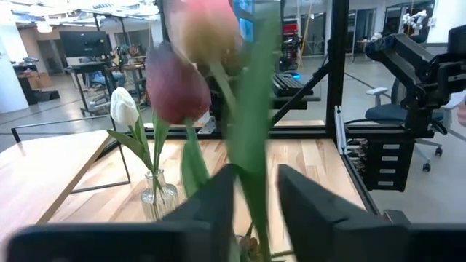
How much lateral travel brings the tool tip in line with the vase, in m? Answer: 0.137 meters to the left.
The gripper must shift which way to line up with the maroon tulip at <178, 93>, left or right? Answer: Left.
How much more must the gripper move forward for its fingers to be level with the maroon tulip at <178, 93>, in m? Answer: 0.027 meters.
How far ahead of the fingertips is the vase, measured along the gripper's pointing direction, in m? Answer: 0.231 meters.
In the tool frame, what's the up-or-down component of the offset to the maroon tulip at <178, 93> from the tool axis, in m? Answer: 0.033 meters up.
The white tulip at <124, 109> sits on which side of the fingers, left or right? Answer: Left.
